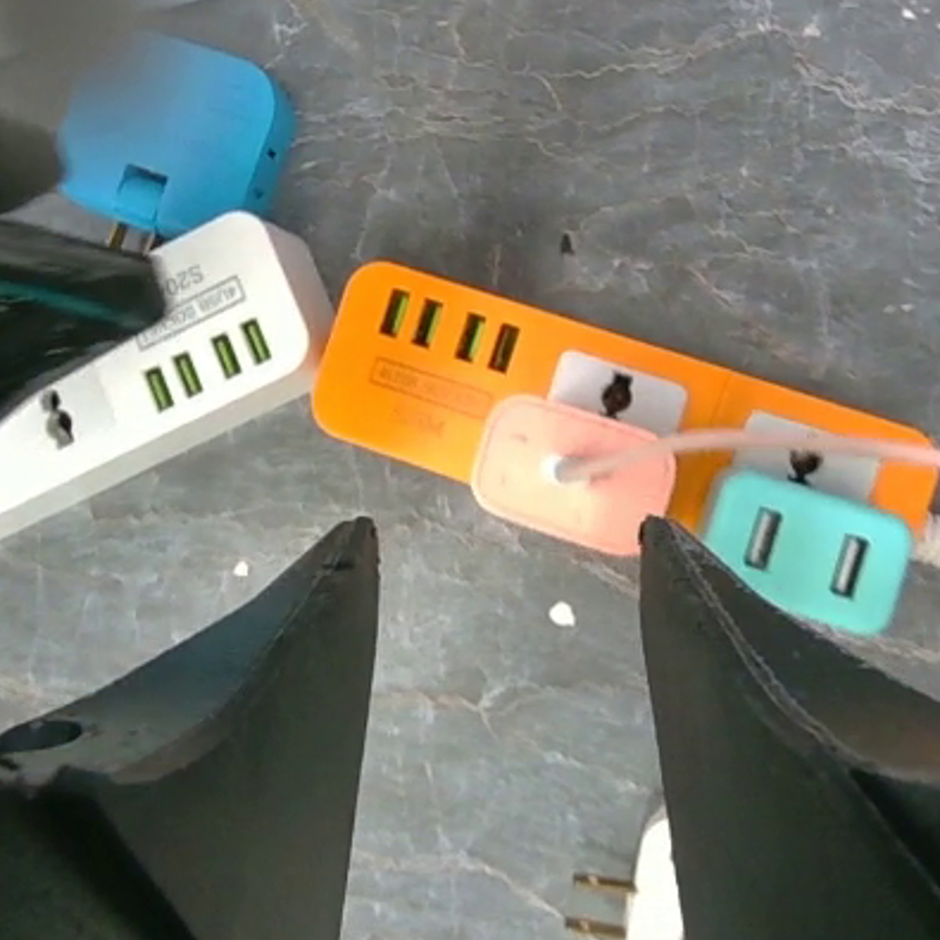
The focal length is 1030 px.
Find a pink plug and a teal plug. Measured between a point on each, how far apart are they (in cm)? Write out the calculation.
Pink plug: pixel (541, 431), depth ≈ 22.0 cm
Teal plug: pixel (815, 548), depth ≈ 20.9 cm
Difference across the image ≈ 6.0 cm
Depth difference = 22.0 − 20.9 = 1.1 cm
Distance = √(difference across the image² + depth difference²) = √(6.0² + 1.1²) = 6.1 cm
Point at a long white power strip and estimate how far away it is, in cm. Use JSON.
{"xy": [224, 360], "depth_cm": 28.4}
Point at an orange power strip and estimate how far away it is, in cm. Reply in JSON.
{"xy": [443, 348], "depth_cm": 27.0}
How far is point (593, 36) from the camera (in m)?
0.30
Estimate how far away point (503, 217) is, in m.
0.30
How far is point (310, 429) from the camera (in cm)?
30.9
